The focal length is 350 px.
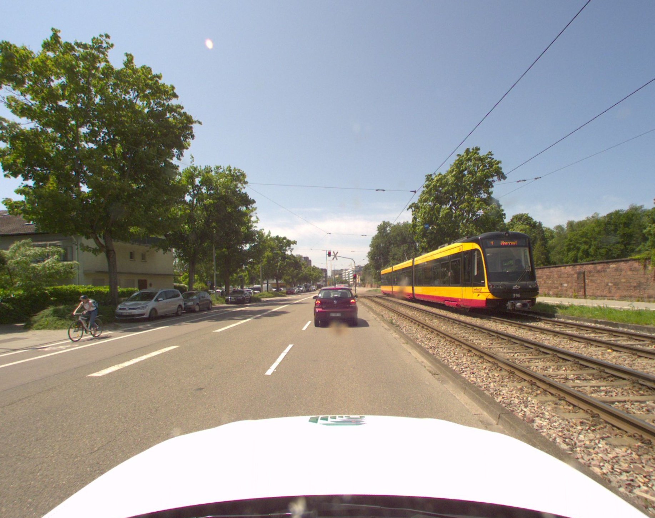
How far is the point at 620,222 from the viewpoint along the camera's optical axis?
74.8 meters

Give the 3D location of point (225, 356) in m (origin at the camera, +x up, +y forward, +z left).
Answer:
(-2.06, 7.28, 2.17)

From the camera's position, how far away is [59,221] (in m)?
17.8

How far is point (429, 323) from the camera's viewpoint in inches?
524

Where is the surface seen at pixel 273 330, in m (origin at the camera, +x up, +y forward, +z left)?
(-2.41, 11.67, 1.86)

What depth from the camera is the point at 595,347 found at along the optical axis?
7.51 m

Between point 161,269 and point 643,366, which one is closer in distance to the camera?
point 643,366

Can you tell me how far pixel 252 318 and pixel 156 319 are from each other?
665 cm

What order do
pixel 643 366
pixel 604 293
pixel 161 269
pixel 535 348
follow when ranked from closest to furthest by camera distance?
pixel 643 366 → pixel 535 348 → pixel 604 293 → pixel 161 269

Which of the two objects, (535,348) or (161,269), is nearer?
(535,348)

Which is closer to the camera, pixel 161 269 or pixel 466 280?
pixel 466 280

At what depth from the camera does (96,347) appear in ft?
31.3

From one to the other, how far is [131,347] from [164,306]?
36.6ft

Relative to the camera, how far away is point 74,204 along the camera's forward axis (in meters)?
16.8

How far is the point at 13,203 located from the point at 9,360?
1198 centimetres

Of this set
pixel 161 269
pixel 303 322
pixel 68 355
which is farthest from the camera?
pixel 161 269

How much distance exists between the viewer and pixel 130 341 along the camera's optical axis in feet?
34.3

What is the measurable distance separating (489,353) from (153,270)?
37344 mm

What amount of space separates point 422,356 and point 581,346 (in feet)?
12.5

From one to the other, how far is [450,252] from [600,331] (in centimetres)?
808

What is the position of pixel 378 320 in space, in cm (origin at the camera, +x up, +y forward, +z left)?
(-257, 1432, -212)

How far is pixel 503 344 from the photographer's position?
836 cm

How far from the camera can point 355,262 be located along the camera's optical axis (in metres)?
50.0
